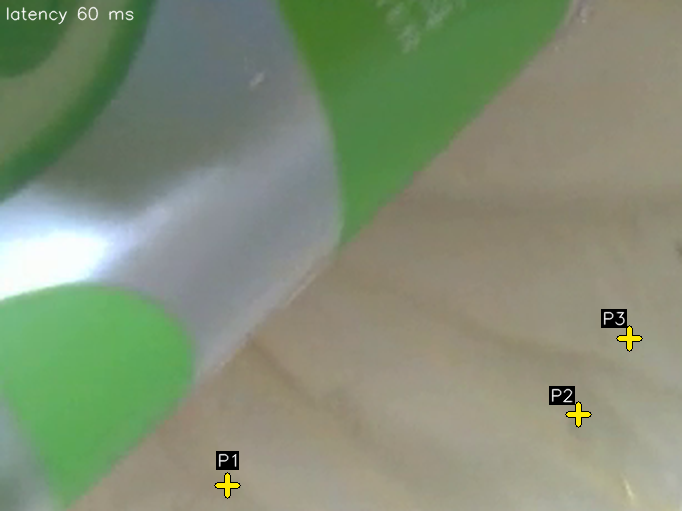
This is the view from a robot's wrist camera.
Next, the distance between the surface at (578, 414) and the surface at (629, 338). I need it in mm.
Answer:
It comes to 13 millimetres.
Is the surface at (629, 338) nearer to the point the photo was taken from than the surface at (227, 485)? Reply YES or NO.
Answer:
YES
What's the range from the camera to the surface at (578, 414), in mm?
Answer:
The camera is 126 millimetres from the surface at (578, 414).
